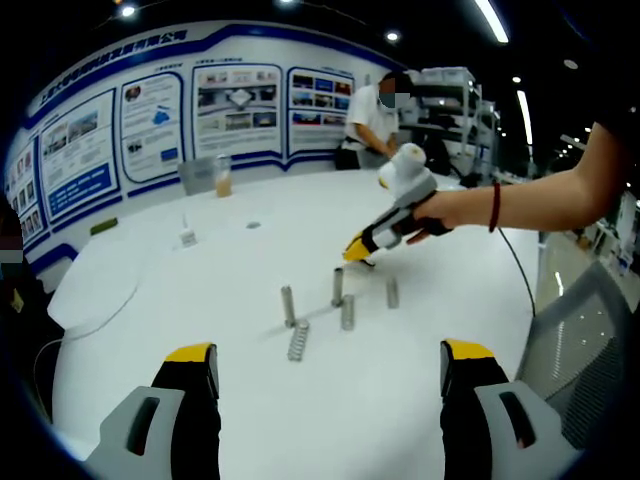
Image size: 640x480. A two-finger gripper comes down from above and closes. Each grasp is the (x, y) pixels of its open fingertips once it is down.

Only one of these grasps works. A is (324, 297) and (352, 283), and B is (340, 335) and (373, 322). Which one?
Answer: A

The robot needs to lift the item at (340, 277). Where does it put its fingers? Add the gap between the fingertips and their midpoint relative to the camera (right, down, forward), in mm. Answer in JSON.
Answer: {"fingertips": [[328, 292], [348, 289]], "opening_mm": 28, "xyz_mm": [17, 60, 270]}

